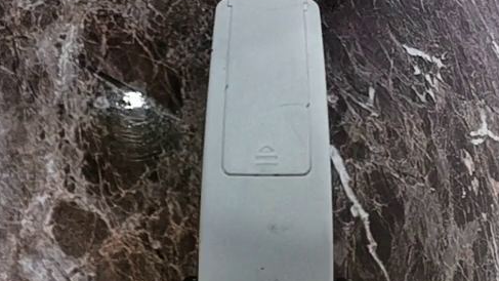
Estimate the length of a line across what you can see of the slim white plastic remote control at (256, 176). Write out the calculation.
Real size ≈ 3.4 cm
Endpoints: (202, 176), (330, 176)
Size in pixels = 330 - 202 = 128 px
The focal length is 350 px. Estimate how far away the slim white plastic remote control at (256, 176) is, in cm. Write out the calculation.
Depth = focal length × real size / size in pixels = 350 × 3.4 / 128 = 9.3 cm
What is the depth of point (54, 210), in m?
0.09
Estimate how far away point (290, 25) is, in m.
0.11
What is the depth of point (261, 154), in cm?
9.4
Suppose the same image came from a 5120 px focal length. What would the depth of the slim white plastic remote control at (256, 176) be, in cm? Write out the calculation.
Depth = focal length × real size / size in pixels = 5120 × 3.4 / 128 = 136.0 cm
